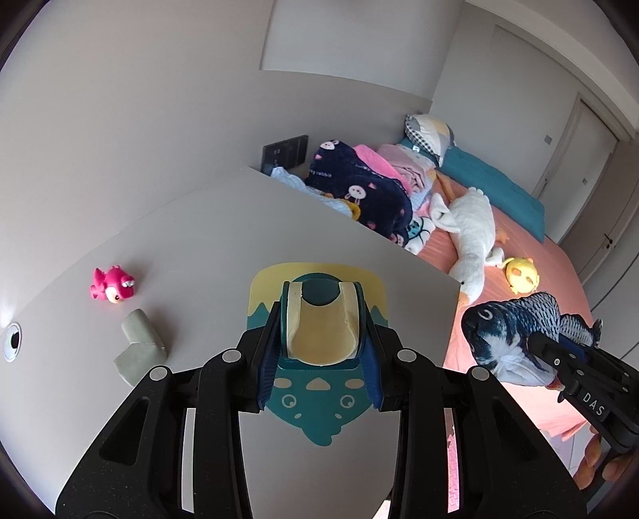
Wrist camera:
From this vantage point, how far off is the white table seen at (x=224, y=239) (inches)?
13.4
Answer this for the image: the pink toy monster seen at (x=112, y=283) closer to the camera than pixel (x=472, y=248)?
Yes.
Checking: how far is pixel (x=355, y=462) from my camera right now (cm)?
17.2
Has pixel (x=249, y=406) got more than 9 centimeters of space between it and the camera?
No.
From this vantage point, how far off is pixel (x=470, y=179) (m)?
1.523
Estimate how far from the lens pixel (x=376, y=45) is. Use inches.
24.7
